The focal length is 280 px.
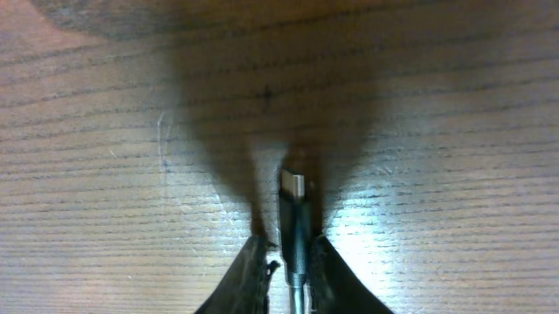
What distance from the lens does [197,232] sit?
3.87 inches

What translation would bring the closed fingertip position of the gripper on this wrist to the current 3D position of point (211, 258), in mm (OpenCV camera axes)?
(-24, 4, 11)

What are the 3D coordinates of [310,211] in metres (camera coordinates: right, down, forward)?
(0.010, 0.017, 0.085)

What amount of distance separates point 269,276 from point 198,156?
0.054 metres

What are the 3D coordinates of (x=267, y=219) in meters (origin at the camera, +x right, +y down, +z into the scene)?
(-0.003, 0.021, 0.092)

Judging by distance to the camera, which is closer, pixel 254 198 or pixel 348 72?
pixel 348 72

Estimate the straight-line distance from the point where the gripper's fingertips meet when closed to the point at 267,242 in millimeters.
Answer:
6

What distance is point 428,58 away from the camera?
2.43 inches

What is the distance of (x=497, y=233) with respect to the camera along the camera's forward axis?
88 mm

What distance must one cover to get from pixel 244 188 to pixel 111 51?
4.9 centimetres

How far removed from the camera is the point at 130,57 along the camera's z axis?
0.067 meters

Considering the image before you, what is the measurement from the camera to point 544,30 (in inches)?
2.24

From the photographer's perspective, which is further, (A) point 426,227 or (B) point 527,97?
(A) point 426,227

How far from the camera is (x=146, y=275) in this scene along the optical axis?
0.115 m

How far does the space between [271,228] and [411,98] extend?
0.058 metres

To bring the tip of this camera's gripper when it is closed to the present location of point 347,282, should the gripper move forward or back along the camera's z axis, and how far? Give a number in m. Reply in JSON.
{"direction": "back", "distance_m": 0.033}

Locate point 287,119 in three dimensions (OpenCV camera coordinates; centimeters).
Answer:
(0.3, -0.9, 7.2)

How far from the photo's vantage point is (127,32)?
64mm

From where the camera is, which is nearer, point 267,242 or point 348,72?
point 348,72

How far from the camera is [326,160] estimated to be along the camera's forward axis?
7.8 cm

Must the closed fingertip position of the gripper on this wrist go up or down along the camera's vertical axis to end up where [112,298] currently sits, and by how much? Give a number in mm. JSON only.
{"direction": "down", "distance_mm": 30}

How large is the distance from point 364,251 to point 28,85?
110mm

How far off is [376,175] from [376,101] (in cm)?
2.2

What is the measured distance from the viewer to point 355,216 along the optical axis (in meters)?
0.088

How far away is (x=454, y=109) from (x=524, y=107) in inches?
0.61
